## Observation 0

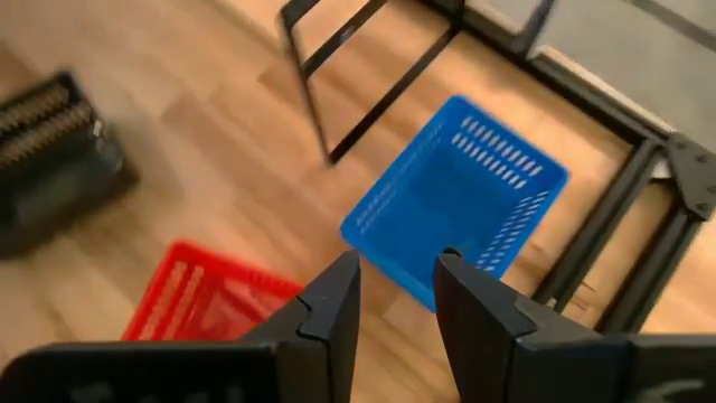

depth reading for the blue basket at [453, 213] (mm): 335
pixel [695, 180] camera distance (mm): 318
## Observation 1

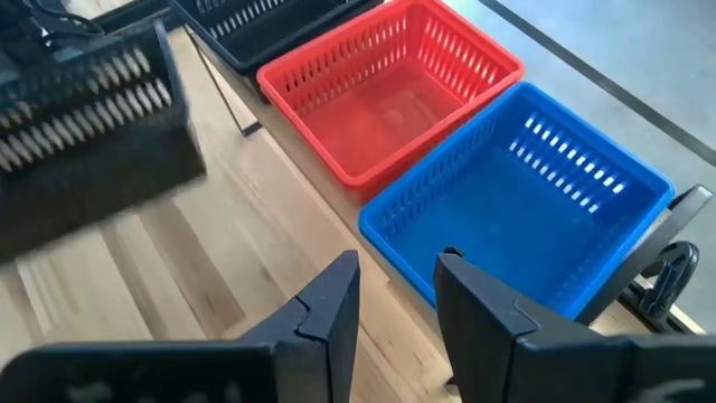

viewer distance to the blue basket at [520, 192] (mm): 276
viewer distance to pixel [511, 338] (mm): 62
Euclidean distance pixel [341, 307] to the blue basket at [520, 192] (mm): 243
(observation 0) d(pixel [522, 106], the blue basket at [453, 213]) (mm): 141
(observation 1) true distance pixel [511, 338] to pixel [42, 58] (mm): 667
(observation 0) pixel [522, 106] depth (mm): 371
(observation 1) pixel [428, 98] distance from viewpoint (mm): 312
